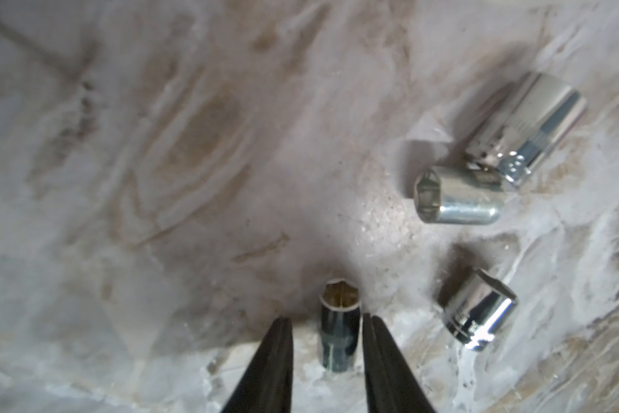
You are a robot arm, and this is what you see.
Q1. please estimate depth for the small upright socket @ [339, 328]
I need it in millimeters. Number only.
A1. 88

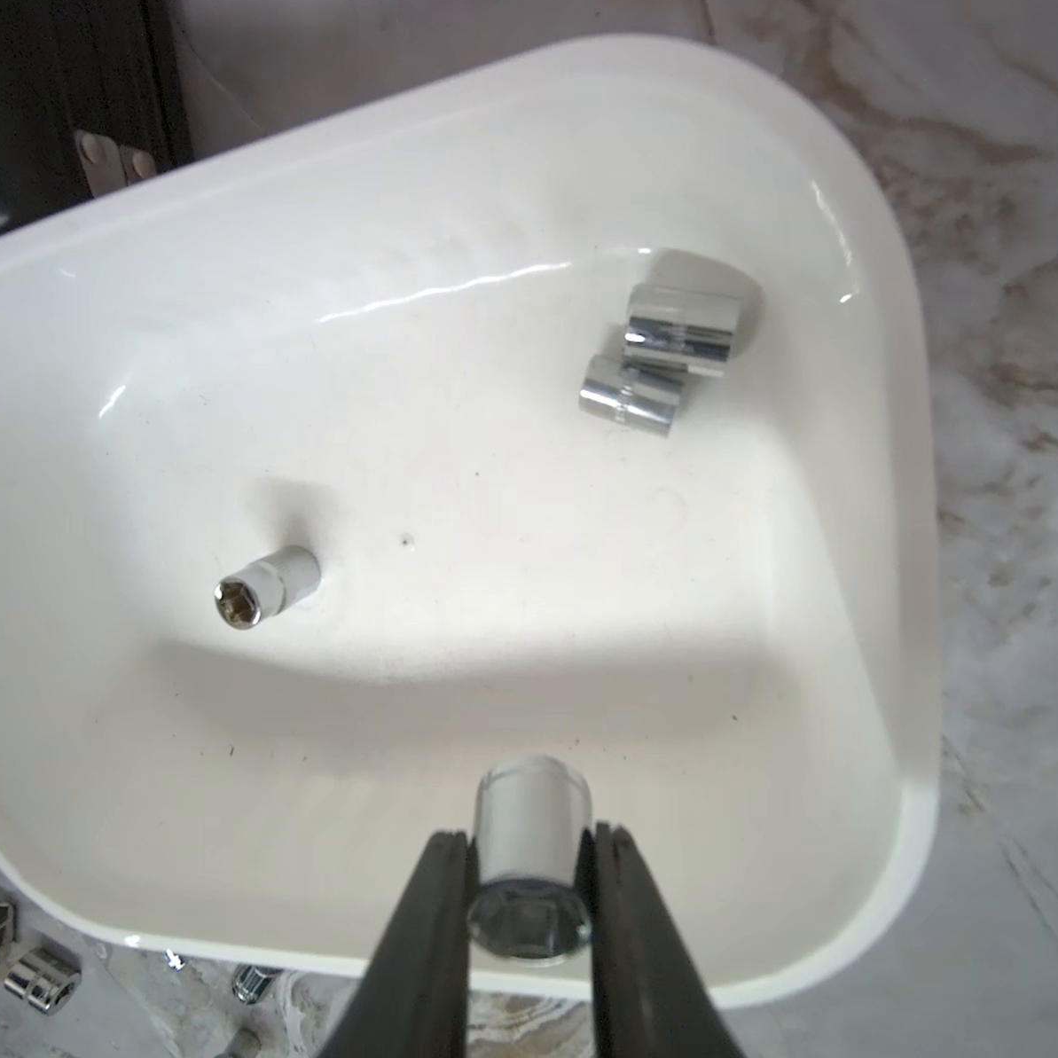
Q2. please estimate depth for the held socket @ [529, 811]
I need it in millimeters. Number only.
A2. 90

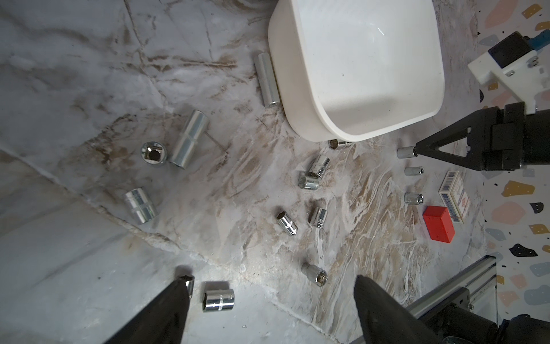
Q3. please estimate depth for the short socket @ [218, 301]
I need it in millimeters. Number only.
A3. 170

